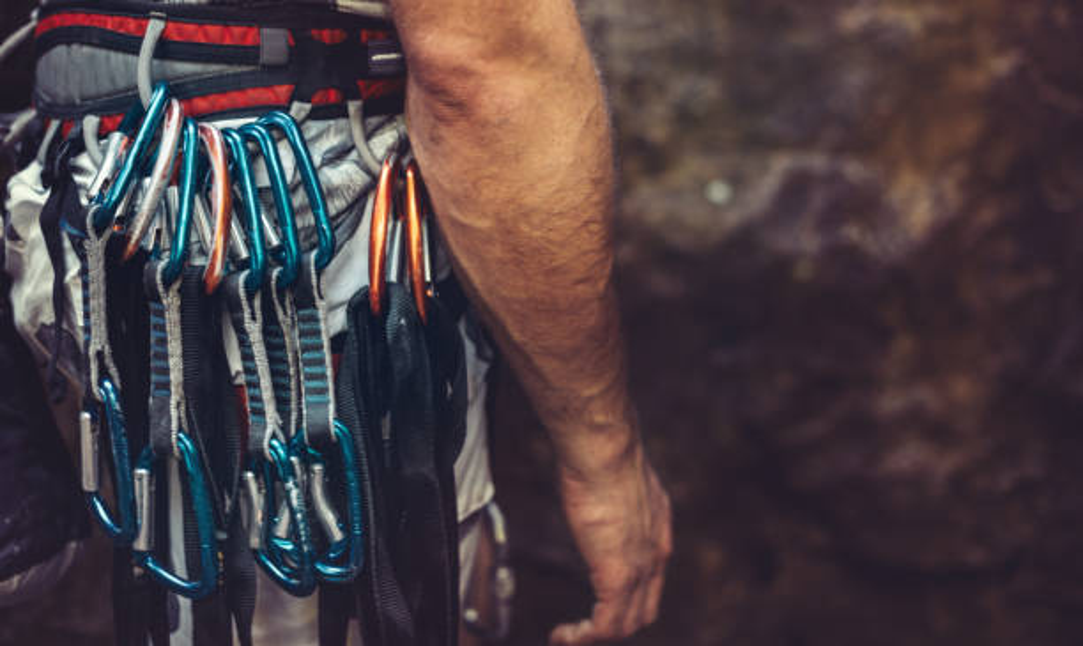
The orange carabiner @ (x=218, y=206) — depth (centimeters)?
~71.6 cm
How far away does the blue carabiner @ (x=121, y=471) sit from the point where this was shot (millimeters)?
~763 mm
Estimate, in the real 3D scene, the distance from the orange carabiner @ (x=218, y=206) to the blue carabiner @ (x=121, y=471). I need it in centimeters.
~17.7 cm
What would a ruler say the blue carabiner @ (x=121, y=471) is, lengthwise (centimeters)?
~9.9 cm
